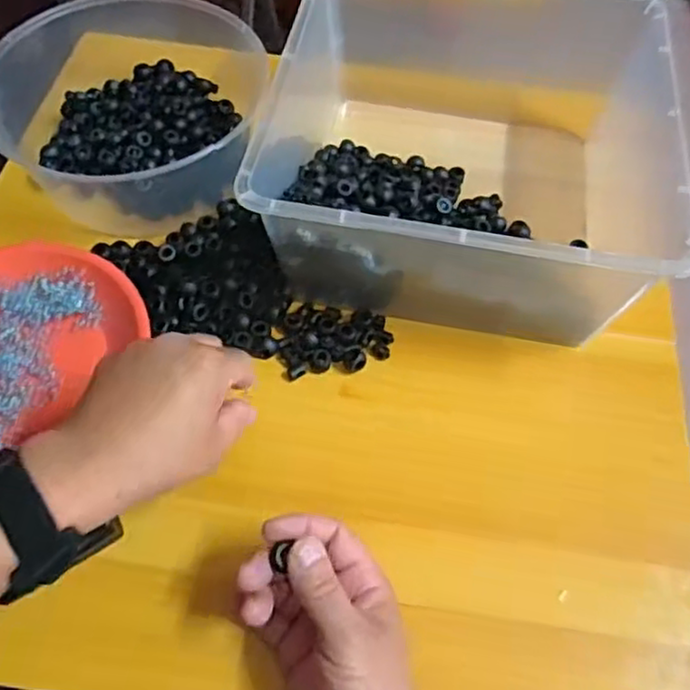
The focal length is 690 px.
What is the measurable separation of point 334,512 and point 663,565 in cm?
24.7

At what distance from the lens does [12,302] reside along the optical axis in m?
0.546

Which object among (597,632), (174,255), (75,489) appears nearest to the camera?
(75,489)

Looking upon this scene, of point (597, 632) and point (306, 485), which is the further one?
point (306, 485)

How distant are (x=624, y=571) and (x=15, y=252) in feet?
1.696

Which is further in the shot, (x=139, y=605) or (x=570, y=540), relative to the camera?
(x=570, y=540)

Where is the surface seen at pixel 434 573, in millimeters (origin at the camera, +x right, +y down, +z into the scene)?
(71, 177, 558)

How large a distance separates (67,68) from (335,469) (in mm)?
481

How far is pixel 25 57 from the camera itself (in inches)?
23.10

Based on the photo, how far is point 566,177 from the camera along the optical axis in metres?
0.630

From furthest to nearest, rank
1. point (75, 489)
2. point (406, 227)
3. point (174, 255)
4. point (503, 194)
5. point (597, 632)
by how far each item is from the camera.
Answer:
point (503, 194), point (174, 255), point (597, 632), point (406, 227), point (75, 489)

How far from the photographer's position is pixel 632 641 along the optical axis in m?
0.481

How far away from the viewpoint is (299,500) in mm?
578

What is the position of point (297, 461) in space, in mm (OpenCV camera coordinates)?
(-38, 94, 581)

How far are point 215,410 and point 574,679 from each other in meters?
0.316

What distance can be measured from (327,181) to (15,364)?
27.2 cm

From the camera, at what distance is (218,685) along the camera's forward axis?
433 millimetres

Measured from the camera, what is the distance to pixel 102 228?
1.949ft

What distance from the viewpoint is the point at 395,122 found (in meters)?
0.666

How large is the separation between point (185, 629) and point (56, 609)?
0.258 ft

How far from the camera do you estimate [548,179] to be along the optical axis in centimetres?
63.1

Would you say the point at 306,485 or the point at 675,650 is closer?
the point at 675,650

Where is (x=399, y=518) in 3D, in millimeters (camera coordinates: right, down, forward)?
(45, 139, 574)
